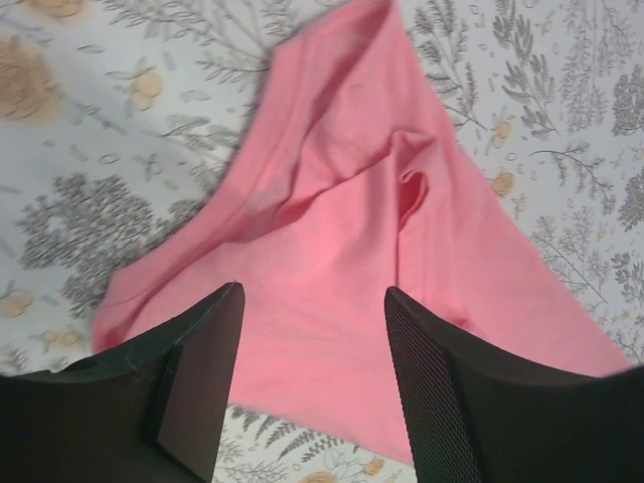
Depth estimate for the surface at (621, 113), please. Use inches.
12.0 inches or so.
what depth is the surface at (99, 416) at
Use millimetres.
Around 54 millimetres.
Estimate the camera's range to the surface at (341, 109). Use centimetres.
It's roughly 20.0 centimetres from the lens.
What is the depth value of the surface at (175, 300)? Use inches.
Depth: 7.9 inches.
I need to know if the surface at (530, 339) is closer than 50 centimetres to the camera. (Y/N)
Y
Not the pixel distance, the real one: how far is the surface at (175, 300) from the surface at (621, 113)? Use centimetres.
Approximately 35.3 centimetres.
